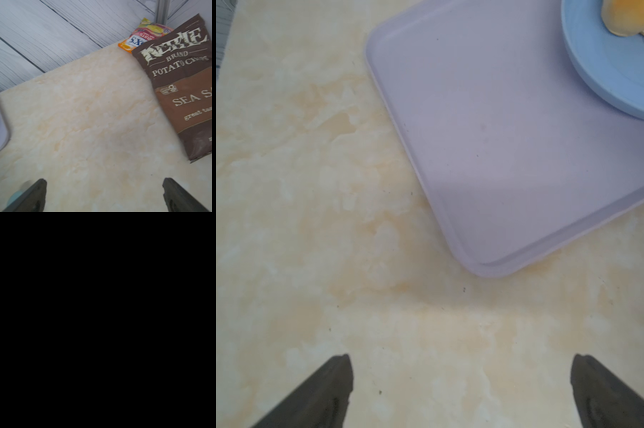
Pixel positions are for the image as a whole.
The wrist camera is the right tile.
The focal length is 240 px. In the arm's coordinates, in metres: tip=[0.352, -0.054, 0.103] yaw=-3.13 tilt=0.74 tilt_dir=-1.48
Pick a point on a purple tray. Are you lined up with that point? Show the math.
Purple tray: pixel (492, 149)
Where the gripper would land if lowered straight down: (461, 327)
Offset right in the picture ~ 0.030 m
Offset up in the picture ~ 0.136 m
Picture right, in the arm's axes = (cos(yaw), sin(yaw)) = (cos(-3.13), sin(-3.13)) = (-1.000, -0.012)
Picture up, in the arm's axes = (-sin(yaw), cos(yaw)) = (0.012, -1.000)
Move = offset right * picture right + offset up * picture up = 0.030 * (-1.000, -0.012) + 0.136 * (0.012, -1.000) = (-0.028, -0.136) m
Target = tip + move = (0.352, -0.054) + (-0.028, -0.136) = (0.324, -0.190) m
Distance to move = sqrt((-0.028)**2 + (-0.136)**2) = 0.139 m
Lined up (within 0.02 m)? 0.139 >= 0.02, so no
